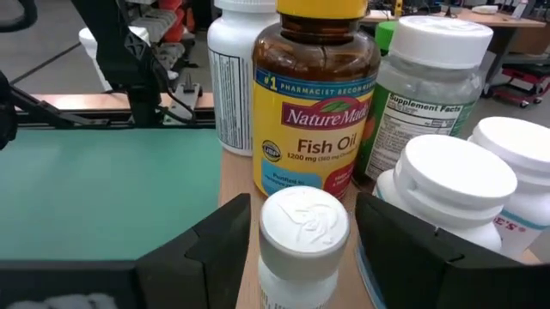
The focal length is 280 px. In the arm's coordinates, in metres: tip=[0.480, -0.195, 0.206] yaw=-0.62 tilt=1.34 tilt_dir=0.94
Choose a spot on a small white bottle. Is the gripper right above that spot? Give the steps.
Small white bottle: pixel (303, 236)
Going straight down, the gripper lands at: (302, 202)
Gap right in the image ~ -0.002 m
Gap up in the image ~ -0.020 m
Image right, in the arm's axes = (cos(yaw), sin(yaw)) = (cos(-0.62), sin(-0.62)) = (0.814, -0.581)
Image up, in the arm's axes = (-sin(yaw), cos(yaw)) = (0.581, 0.814)
Move = gap right * image right + gap up * image up = -0.002 * (0.814, -0.581) + (-0.020) * (0.581, 0.814) = (-0.013, -0.015) m
Target = tip + move = (0.480, -0.195) + (-0.013, -0.015) = (0.467, -0.210) m
Length of the move = sqrt((-0.013)**2 + (-0.015)**2) = 0.01985 m
Lined up (within 0.02 m)? 0.01985 < 0.02, so yes
